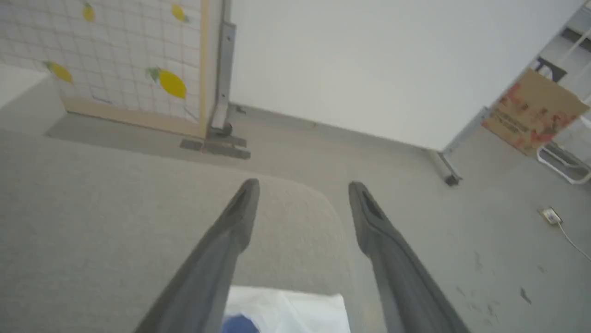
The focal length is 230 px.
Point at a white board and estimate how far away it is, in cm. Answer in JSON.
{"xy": [386, 68], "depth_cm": 89.0}
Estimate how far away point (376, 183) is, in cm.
99.3
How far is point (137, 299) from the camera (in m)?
0.206
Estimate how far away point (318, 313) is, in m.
0.246
